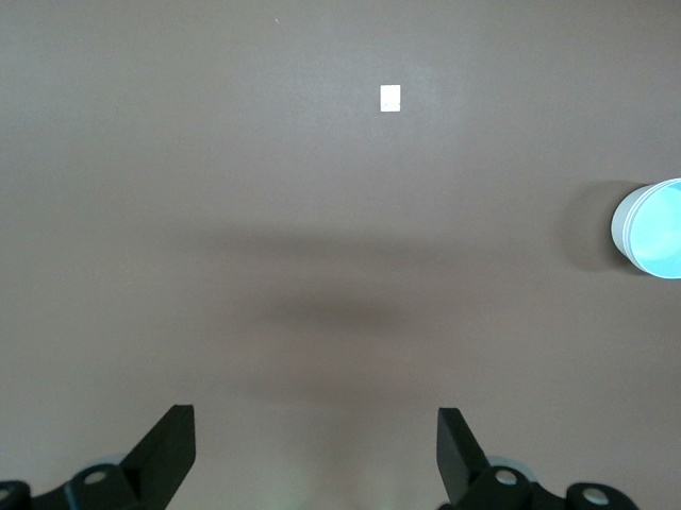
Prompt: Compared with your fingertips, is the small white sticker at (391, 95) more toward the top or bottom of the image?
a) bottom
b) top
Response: b

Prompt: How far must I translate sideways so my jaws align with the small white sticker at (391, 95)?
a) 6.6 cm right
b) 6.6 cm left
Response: a

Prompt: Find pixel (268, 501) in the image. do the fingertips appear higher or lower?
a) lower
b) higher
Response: b

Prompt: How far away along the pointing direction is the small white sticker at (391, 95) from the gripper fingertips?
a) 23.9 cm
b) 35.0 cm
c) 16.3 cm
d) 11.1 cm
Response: b

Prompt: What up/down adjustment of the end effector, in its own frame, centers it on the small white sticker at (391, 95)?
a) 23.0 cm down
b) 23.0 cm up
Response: b

